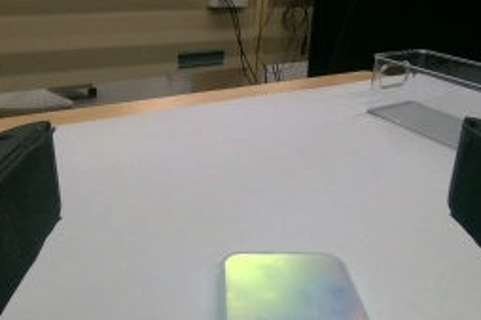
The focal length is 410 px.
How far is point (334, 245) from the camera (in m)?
0.27
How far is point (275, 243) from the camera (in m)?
0.27
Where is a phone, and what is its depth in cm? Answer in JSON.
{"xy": [292, 298], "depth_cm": 22.6}
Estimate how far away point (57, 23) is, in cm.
136.1
